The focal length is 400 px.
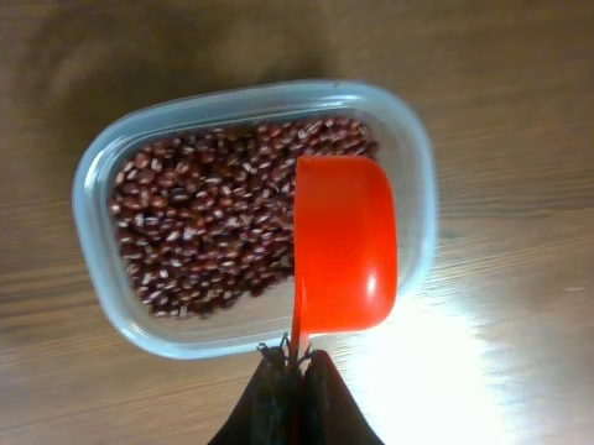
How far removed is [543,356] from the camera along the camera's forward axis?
0.318 meters

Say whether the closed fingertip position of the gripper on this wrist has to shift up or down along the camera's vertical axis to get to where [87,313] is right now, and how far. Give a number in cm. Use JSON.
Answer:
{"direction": "down", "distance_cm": 2.3}

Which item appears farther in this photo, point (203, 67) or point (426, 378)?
point (426, 378)

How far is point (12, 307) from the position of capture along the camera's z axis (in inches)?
9.69

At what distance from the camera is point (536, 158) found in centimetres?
27.6

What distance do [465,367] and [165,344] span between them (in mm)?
234

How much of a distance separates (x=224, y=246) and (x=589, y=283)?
0.943ft

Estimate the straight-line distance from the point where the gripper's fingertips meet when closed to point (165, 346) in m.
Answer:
0.115

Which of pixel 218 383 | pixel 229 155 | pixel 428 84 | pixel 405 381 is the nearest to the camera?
pixel 229 155

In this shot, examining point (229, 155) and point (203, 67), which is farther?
point (203, 67)

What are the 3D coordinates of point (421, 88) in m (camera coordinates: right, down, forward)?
(0.079, -0.085, 0.252)

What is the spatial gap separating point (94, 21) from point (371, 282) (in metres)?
0.209

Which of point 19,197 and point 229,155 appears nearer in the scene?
point 229,155

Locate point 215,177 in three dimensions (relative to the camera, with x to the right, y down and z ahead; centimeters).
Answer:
(-3.9, -2.2, 19.5)

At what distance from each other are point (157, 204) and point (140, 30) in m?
0.106

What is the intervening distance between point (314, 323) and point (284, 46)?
17.7 centimetres

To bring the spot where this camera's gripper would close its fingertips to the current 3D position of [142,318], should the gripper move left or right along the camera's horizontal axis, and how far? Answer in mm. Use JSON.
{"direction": "left", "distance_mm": 73}

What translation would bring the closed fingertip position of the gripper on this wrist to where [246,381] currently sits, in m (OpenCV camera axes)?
(-0.036, 0.077, 0.187)

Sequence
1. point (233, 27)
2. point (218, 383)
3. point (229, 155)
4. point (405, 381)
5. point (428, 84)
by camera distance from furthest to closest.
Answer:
point (405, 381), point (218, 383), point (428, 84), point (233, 27), point (229, 155)

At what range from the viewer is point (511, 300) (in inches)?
11.83

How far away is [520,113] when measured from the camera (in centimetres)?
26.6

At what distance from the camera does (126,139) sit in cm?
16.8

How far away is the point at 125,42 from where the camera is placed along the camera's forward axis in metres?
0.222

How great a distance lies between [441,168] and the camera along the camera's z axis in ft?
0.875

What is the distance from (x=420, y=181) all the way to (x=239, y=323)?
0.114m

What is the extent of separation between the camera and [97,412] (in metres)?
0.271

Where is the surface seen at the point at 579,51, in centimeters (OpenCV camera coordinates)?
(18.9, -11.5, 26.2)
